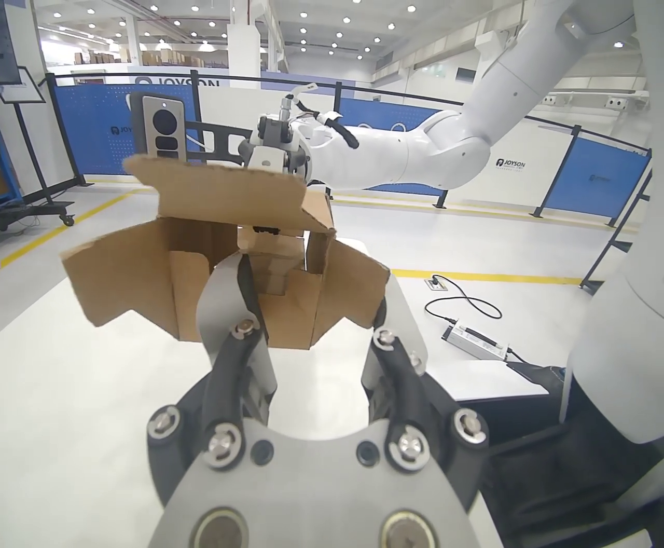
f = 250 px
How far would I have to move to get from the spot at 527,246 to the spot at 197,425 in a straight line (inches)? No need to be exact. 121 in.
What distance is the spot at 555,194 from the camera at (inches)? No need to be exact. 117 in.
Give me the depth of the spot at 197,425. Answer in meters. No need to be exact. 0.06 m.
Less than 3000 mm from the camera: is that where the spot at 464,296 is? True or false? True.
